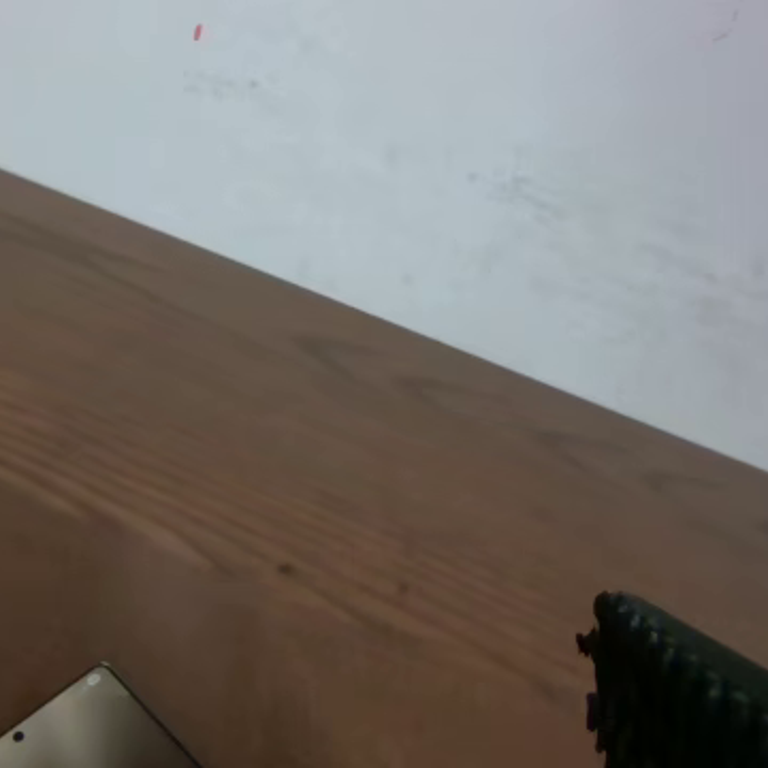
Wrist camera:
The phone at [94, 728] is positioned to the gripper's left.
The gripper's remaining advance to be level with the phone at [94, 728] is 3.6 inches.
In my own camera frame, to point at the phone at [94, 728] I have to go down.
